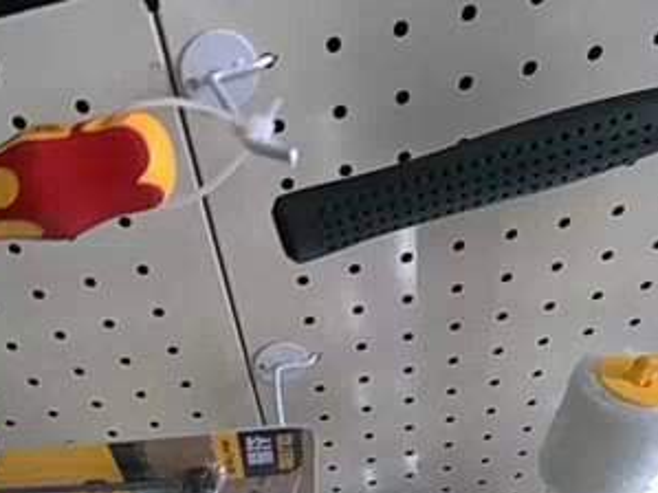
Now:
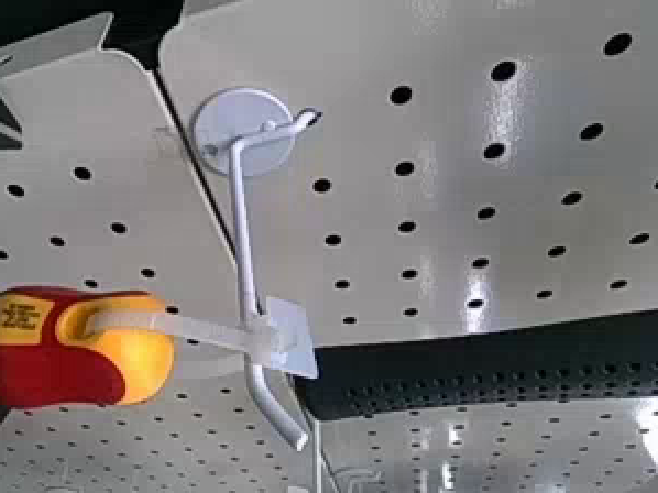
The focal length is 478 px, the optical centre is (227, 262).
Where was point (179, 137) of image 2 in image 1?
[167, 72]
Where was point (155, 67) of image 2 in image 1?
[155, 9]
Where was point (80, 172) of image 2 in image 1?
[80, 105]
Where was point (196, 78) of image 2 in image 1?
[187, 19]
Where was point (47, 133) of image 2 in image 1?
[59, 64]
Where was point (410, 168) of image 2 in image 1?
[344, 111]
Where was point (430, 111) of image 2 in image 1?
[354, 58]
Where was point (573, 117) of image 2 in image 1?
[450, 69]
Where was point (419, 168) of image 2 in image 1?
[350, 111]
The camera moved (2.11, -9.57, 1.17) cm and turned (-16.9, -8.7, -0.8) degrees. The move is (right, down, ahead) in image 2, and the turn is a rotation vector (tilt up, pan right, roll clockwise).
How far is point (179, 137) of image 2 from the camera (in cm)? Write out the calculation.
In image 1: (167, 72)
Lens distortion: small
Corrected for the turn = (167, 72) rotated by (16.9, 8.7, 0.8) degrees = (240, -117)
Parallax in y = -117 - 137 = -254 px
Pixels from centre = -117 - 262 = -379 px
Depth = (focal length × move down - pixels from centre × move ahead) / parallax = (478 × (-9.57) - (-379) × 1.17) / (-254) = (-4574.46 - (-443.43)) / (-254) = -4131.03 / (-254) = 16.3 cm
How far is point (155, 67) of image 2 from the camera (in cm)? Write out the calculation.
In image 1: (155, 9)
Lens distortion: small
Corrected for the turn = (155, 9) rotated by (16.9, 8.7, 0.8) degrees = (226, -208)
Parallax in y = -208 - 67 = -275 px
Pixels from centre = -208 - 262 = -470 px
Depth = (focal length × move down - pixels from centre × move ahead) / parallax = (478 × (-9.57) - (-470) × 1.17) / (-275) = (-4574.46 - (-549.9)) / (-275) = -4024.56 / (-275) = 14.6 cm
